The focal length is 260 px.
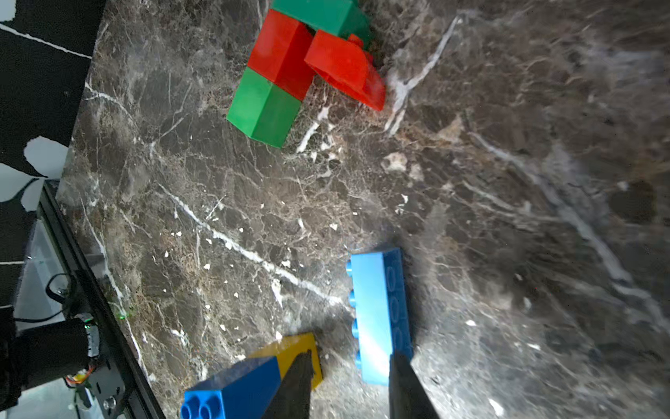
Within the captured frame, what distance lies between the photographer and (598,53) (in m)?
0.120

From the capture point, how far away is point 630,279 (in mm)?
111

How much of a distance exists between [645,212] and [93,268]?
549 mm

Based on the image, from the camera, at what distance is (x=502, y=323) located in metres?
0.135

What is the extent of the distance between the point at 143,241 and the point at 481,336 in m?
0.351

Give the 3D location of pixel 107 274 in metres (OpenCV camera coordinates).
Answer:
(-0.298, 0.079, 0.359)

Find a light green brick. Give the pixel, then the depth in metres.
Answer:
(263,110), 0.185 metres

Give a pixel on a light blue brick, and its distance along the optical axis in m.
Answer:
(379, 314), 0.137 m

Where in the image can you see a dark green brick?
[318,6]

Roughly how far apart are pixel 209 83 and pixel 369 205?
0.671ft

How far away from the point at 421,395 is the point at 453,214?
0.330 ft

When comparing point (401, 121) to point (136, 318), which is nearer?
point (401, 121)

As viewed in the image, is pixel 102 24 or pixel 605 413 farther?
pixel 102 24

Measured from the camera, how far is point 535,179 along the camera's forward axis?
0.130m

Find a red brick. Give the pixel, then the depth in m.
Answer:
(282, 53), 0.177 m

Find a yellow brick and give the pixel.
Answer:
[294,351]

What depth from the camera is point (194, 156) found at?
27.4 centimetres

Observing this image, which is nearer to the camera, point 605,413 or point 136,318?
point 605,413

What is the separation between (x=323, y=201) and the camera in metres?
0.194

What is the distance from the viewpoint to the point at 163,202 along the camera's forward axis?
30.0 cm

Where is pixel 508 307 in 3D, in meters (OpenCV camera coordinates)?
(0.091, 0.048, 0.134)

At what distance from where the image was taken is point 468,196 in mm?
146
